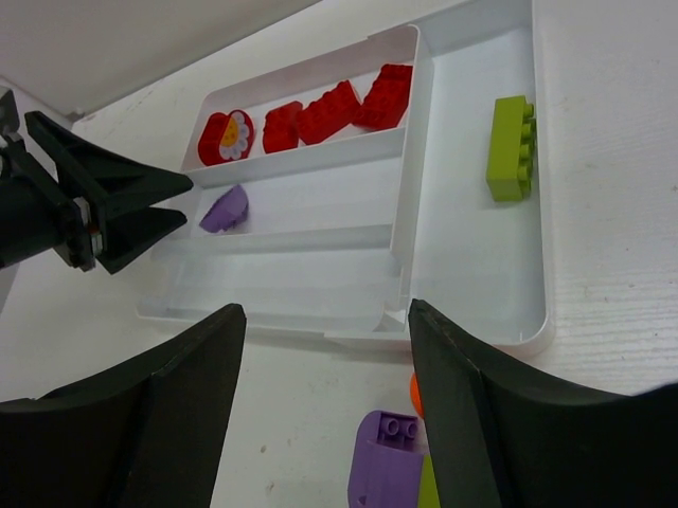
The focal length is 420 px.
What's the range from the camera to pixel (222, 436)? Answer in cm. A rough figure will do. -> 12
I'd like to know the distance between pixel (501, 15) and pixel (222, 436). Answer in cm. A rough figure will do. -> 36
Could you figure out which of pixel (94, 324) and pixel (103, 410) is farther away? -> pixel (94, 324)
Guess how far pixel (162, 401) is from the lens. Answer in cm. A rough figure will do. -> 8
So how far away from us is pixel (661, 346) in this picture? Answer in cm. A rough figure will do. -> 22
